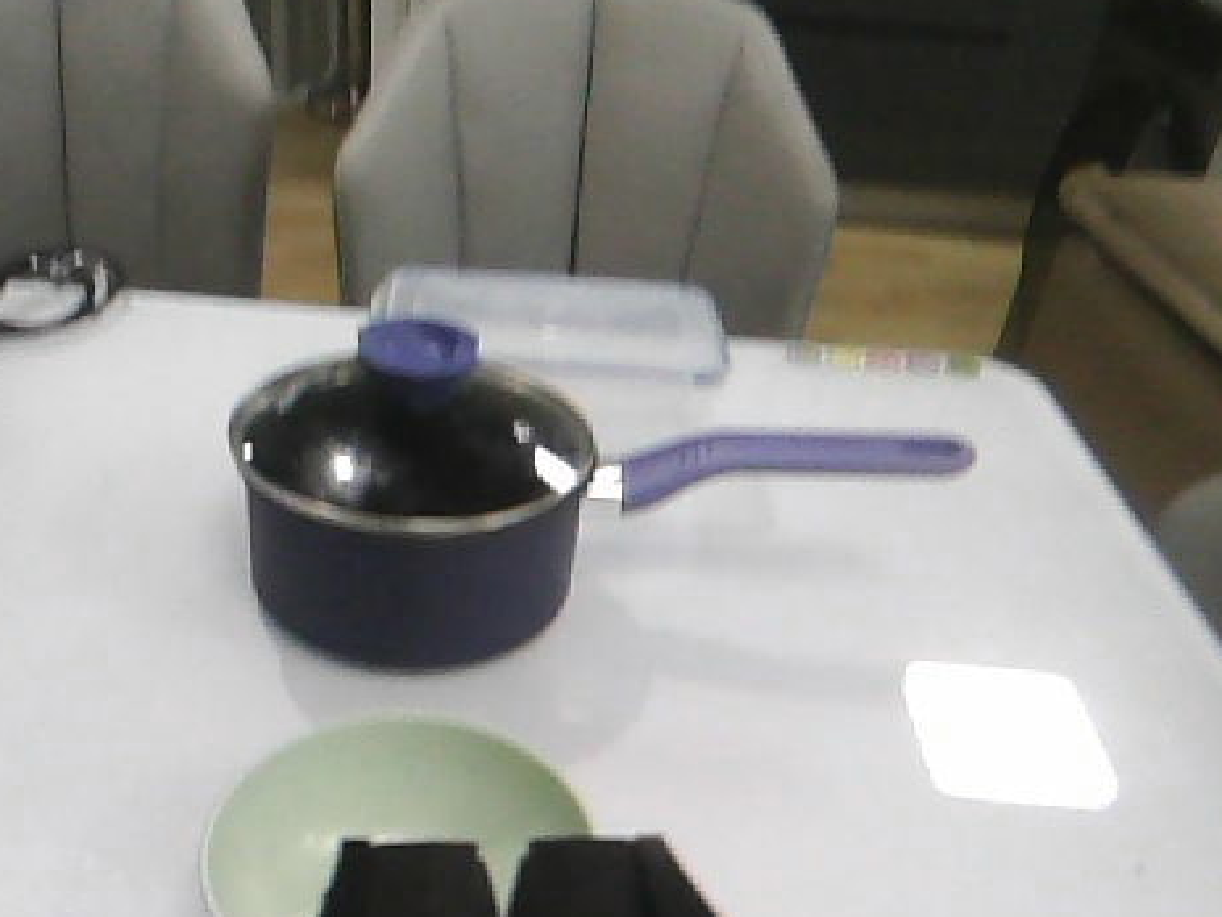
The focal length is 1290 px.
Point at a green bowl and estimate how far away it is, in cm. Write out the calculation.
Pixel: (377, 781)
Edges: (206, 887), (554, 773)
Size in pixels = √((554 − 206)² + (887 − 773)²) = 366 px
True size ≈ 13.2 cm
Distance = focal length × true size ÷ size in pixels = 1290 × 13.2 ÷ 366 = 46.5 cm
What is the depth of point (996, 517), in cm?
76.4
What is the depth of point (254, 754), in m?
0.56
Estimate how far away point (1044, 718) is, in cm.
61.7
